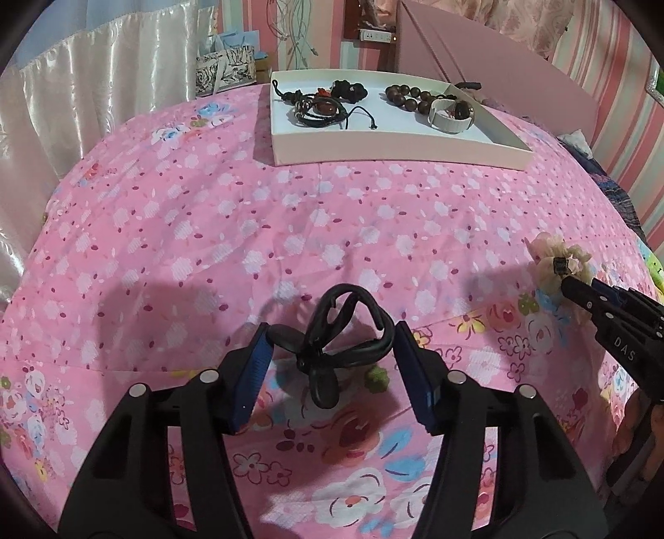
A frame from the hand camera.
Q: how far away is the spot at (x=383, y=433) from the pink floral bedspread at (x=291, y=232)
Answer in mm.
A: roughly 139 mm
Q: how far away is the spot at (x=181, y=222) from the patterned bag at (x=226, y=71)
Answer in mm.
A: roughly 726 mm
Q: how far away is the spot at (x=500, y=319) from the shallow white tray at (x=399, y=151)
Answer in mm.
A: roughly 177 mm
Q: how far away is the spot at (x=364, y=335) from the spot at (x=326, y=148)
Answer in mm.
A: roughly 163 mm
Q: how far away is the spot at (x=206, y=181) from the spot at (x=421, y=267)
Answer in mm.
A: roughly 192 mm
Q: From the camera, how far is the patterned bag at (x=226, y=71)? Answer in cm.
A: About 57.8 cm from the camera.
